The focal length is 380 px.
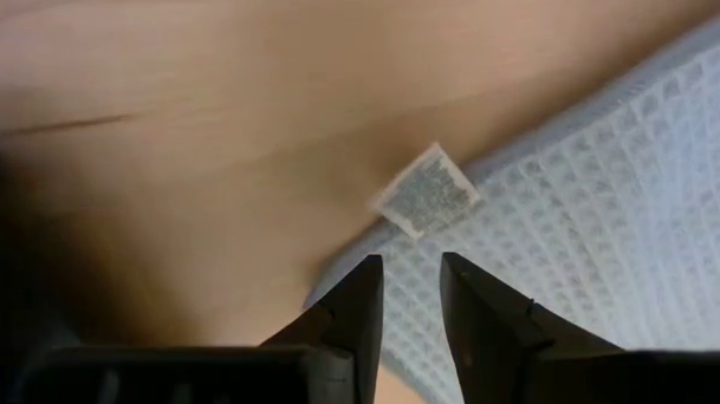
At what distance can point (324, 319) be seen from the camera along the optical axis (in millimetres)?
66

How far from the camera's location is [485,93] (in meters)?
0.114

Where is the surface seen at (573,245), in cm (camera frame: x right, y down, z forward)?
(8.2, 1.7, 14.4)

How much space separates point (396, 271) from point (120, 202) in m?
0.091

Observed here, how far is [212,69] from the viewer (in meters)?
0.100

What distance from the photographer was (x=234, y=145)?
110mm

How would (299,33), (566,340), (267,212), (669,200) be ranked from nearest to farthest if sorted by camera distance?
(566,340) → (299,33) → (267,212) → (669,200)

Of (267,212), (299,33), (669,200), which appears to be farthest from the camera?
(669,200)

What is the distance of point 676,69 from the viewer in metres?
0.117

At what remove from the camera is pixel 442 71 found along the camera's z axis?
0.357ft

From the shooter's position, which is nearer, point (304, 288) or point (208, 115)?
point (208, 115)

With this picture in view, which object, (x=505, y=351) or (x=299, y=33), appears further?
(x=299, y=33)

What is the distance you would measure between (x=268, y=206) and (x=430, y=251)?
58 mm

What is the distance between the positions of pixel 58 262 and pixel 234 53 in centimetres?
8.5

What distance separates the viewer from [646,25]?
111 mm

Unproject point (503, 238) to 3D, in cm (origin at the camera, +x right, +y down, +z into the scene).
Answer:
(5.2, 1.3, 13.8)

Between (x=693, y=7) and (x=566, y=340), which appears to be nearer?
(x=566, y=340)

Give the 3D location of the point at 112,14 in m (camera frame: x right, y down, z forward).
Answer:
(-0.058, -0.044, 0.091)

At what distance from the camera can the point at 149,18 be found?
9.2 centimetres

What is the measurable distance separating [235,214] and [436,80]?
73 mm

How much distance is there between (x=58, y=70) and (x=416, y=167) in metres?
0.098

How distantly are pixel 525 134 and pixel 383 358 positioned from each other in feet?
0.343

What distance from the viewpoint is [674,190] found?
0.140 m
